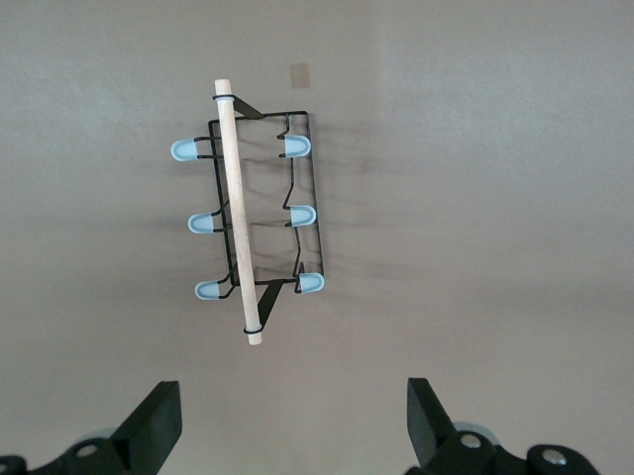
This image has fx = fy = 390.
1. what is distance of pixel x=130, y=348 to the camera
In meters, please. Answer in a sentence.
The depth is 0.579 m.
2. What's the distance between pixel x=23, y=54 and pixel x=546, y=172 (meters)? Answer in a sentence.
I'd say 0.697 m.
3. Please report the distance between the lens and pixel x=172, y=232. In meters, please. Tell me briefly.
Close to 0.538 m.
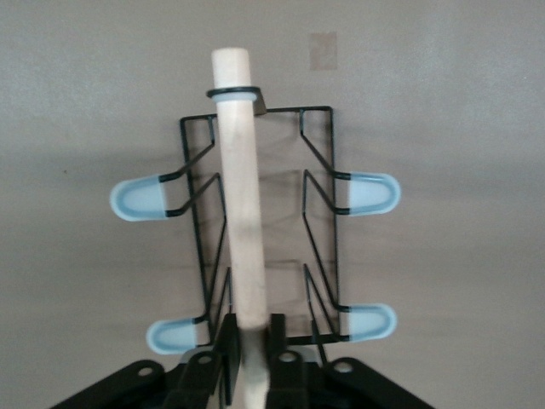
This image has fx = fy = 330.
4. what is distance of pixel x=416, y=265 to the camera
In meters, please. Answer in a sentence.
The depth is 0.319 m.
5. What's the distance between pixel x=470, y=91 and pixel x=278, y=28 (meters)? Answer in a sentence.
I'd say 0.172 m.
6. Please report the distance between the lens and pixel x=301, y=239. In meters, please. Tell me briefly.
Close to 0.311 m.
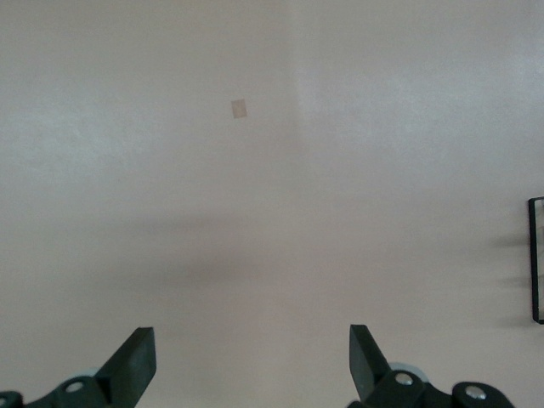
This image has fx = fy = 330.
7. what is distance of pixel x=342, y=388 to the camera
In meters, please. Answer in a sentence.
The depth is 0.629 m.
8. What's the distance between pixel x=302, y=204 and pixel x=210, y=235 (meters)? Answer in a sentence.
I'd say 0.175 m.
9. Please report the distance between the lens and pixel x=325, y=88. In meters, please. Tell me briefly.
Close to 0.548 m.
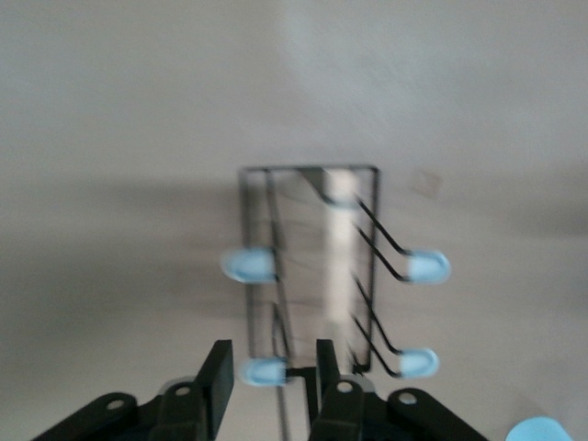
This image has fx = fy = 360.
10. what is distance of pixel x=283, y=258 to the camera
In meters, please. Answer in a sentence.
The depth is 0.366 m.
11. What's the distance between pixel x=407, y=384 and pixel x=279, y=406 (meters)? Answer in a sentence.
I'd say 0.152 m.
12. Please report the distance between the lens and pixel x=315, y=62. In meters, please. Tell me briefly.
Close to 0.321 m.
